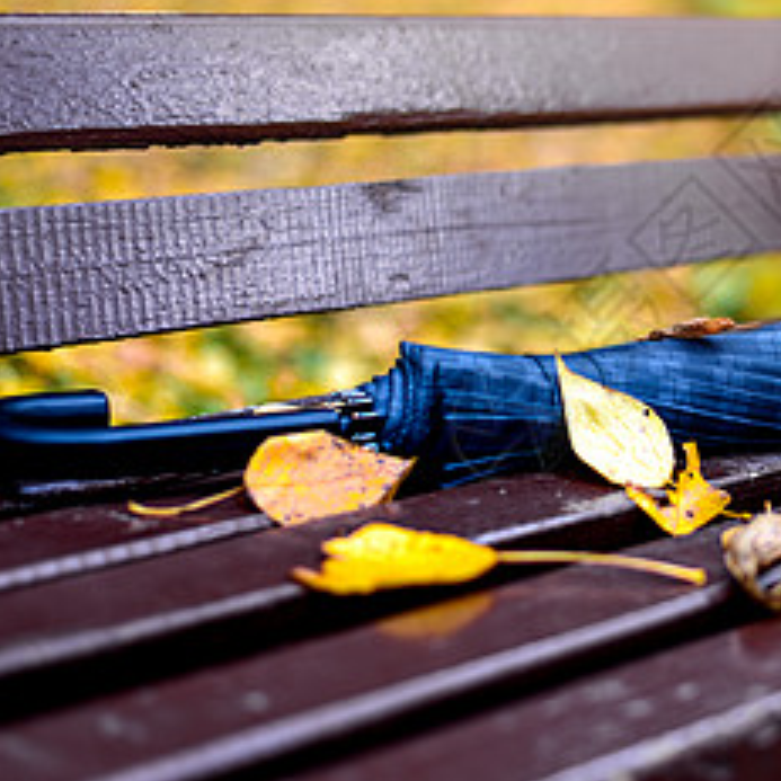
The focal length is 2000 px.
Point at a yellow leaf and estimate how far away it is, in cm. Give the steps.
Position in the image: (444, 562)
Edge pixels: (295, 569), (704, 573)
Span in pixels = sqrt((704 - 295)^2 + (573 - 569)^2) = 409 px
Physical span ≈ 15.0 cm
Distance = focal length * physical span / span in pixels = 2000 * 15.0 / 409 = 73.3 cm
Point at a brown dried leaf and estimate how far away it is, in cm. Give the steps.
Position in the image: (319, 478)
Edge pixels: (245, 481), (410, 471)
Span in pixels = sqrt((410 - 245)^2 + (481 - 471)^2) = 165 px
Physical span ≈ 6.8 cm
Distance = focal length * physical span / span in pixels = 2000 * 6.8 / 165 = 82.4 cm
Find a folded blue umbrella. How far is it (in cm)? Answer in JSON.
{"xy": [681, 387], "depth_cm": 88.8}
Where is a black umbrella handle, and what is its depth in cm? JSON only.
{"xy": [126, 451], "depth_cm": 81.4}
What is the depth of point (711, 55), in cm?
117.0
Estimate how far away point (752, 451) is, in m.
0.905
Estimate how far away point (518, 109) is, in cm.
108.3
